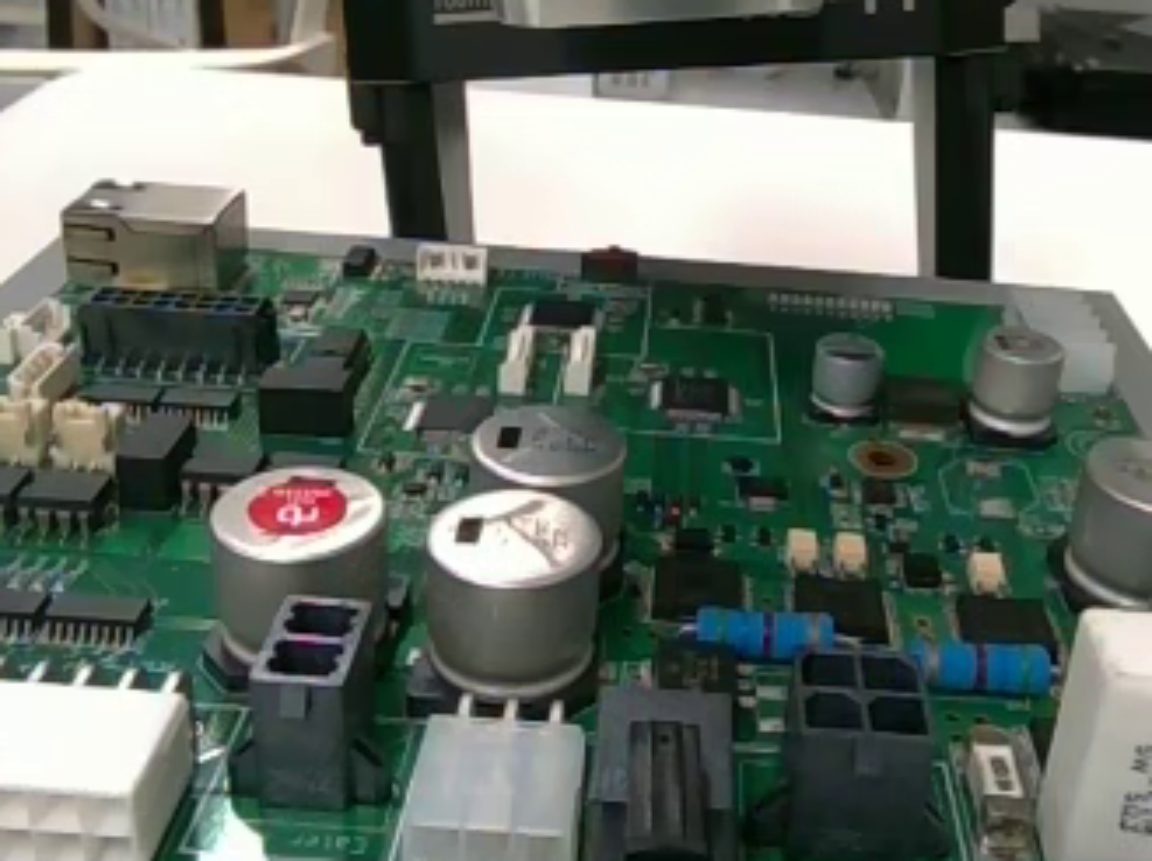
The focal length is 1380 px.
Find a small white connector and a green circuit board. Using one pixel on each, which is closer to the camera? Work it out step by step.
Small white connector: at (498, 817), depth ≈ 11.8 cm
Green circuit board: at (950, 498), depth ≈ 18.9 cm
Comparison: 11.8 < 18.9
Answer: small white connector
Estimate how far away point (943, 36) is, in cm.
22.6
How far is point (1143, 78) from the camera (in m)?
2.551
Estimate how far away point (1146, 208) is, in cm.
76.4
